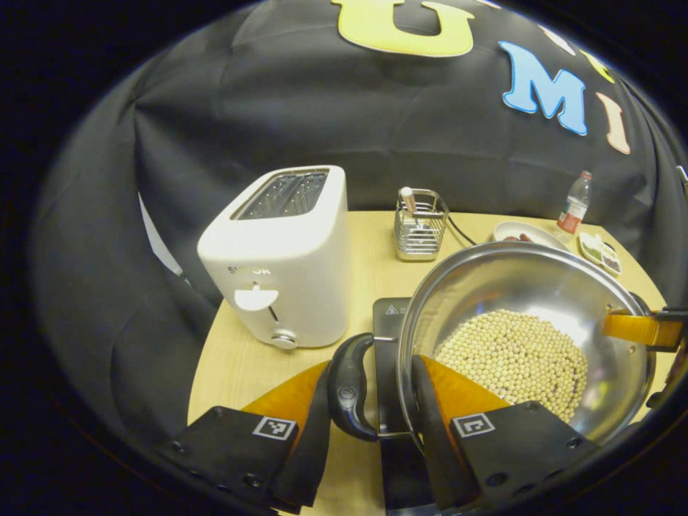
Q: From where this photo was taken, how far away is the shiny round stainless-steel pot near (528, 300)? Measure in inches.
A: ~8.0 inches
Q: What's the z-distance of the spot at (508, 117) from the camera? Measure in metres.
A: ~0.332 metres
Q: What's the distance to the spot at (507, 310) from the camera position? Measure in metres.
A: ~0.208 metres
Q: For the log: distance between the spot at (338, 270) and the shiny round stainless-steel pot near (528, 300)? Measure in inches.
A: ~9.0 inches
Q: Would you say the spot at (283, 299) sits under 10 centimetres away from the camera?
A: no
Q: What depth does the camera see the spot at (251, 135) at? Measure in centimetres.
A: ~38.7 centimetres
